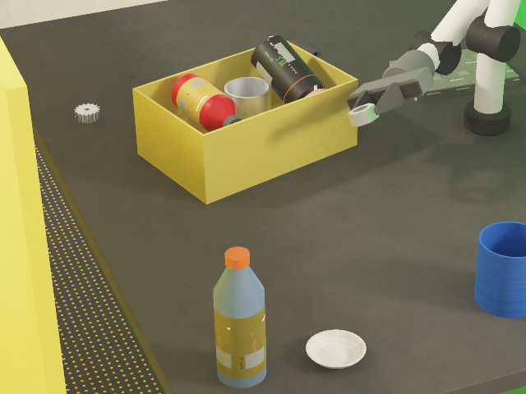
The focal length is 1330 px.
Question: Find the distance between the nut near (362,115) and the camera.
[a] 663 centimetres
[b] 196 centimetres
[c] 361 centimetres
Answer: b

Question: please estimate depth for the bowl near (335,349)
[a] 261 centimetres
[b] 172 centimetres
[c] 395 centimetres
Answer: b

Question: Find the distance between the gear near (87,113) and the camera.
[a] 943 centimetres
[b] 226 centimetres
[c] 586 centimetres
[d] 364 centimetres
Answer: b

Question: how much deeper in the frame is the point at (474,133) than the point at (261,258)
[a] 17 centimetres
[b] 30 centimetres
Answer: b

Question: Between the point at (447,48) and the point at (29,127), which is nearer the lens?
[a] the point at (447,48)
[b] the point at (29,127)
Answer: b

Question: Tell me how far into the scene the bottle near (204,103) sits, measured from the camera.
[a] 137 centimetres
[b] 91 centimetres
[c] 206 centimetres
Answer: c

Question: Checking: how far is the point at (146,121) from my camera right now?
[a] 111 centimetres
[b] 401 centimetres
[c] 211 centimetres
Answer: c

